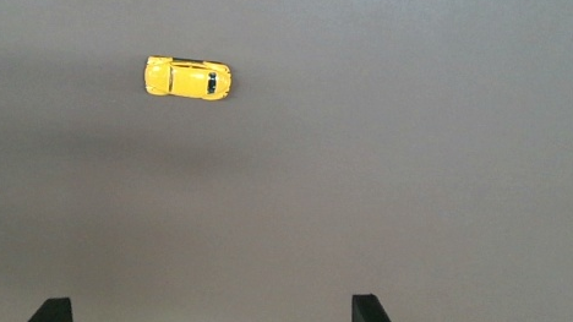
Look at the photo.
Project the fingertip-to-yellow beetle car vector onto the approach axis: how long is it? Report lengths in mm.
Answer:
Roughly 405mm.
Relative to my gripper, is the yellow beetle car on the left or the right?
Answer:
Left.
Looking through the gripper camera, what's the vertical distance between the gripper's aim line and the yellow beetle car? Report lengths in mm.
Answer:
77mm up.
